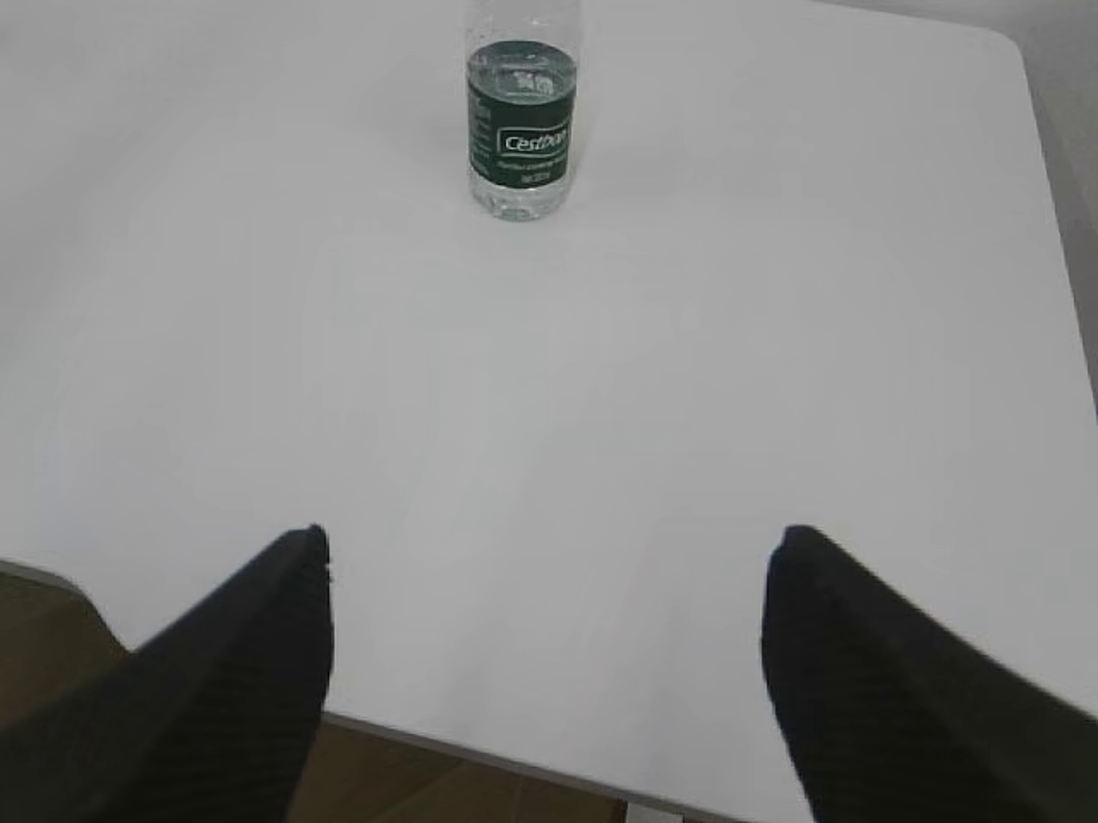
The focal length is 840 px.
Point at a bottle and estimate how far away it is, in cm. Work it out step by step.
Position in the image: (518, 127)
Edge pixels: (467, 111), (573, 111)
Apparent size = 573 - 467 = 106 px
Actual size ≈ 5.7 cm
Depth = focal length · actual size / apparent size = 840 · 5.7 / 106 = 45.2 cm
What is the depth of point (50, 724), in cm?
7.7
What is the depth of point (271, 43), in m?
0.589
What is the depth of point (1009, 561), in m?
0.376
